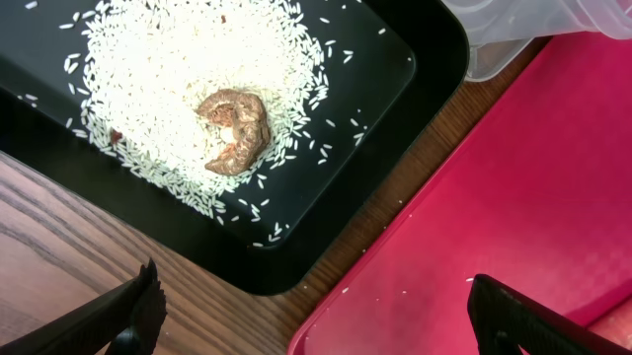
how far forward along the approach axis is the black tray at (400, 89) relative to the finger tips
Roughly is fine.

14 cm

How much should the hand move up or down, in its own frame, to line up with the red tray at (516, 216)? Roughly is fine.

down 6 cm

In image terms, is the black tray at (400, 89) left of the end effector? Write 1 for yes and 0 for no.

0

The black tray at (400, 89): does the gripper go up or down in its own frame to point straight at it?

up

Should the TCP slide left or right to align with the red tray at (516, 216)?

right

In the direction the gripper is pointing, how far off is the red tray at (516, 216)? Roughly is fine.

14 cm

